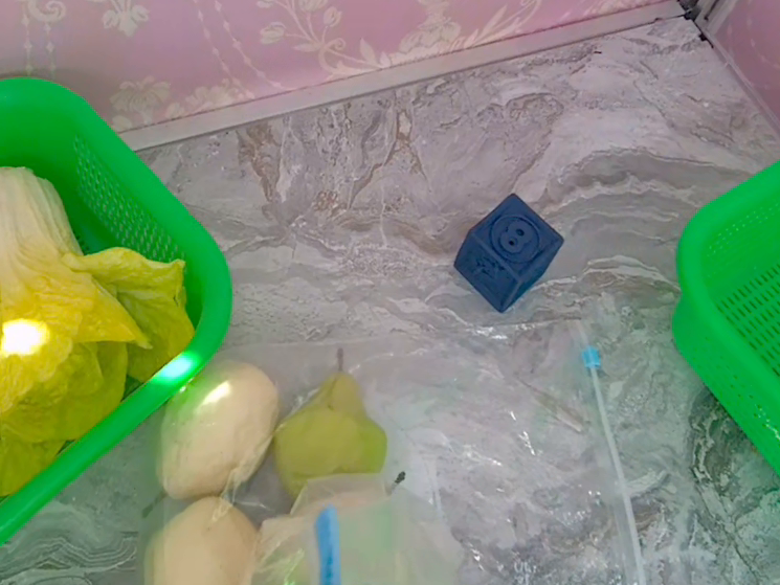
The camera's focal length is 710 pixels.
- After rotating the photo 90 degrees counterclockwise, is the yellow-green pear lower or higher than the blue cube at (508,250)?
= lower
- To switch this shot from landscape to portrait, suppose you rotate it a quarter turn to the left, counterclockwise. Would the yellow-green pear then sit below or above the blue cube at (508,250)?
= below
- Suppose the picture is drawn on a screen starting at its bottom row. Which shows up first, the yellow-green pear or the blue cube at (508,250)?
= the yellow-green pear
